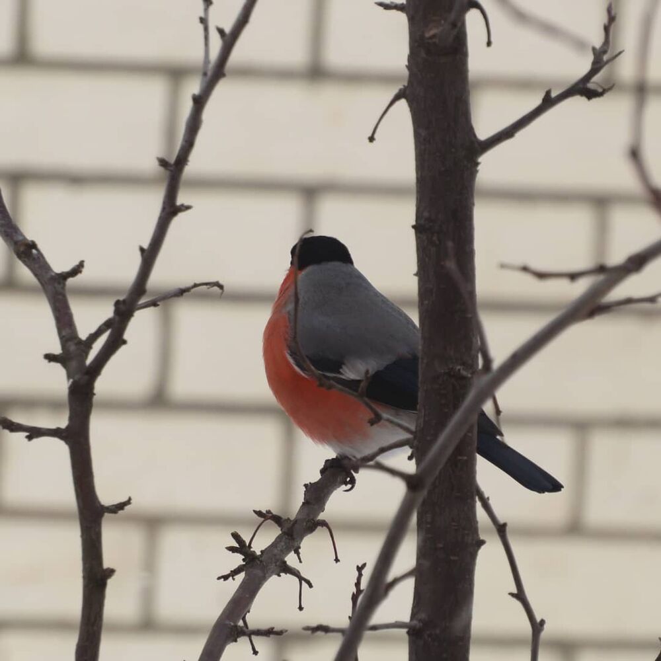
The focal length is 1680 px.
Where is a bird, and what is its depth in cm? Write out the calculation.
Location: (355, 354)
Edge pixels: (279, 291), (551, 492)
Size in pixels = √((551 - 279)² + (492 - 291)²) = 338 px
Actual size ≈ 14.3 cm
Distance = focal length × actual size / size in pixels = 1680 × 14.3 / 338 = 71.1 cm
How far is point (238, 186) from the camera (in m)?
0.821
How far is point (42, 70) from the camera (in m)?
0.816
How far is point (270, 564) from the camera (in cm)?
48.8
